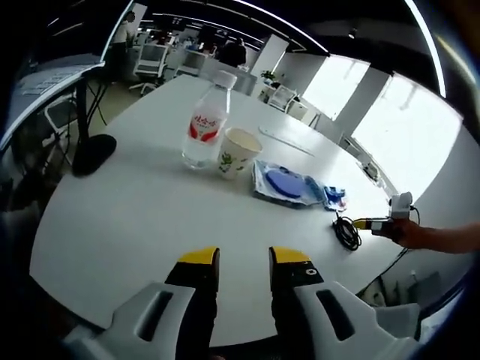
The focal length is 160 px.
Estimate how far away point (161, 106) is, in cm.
40.1
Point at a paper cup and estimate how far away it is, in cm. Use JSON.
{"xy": [241, 146], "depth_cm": 24.9}
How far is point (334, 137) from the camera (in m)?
1.591
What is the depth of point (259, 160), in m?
0.374
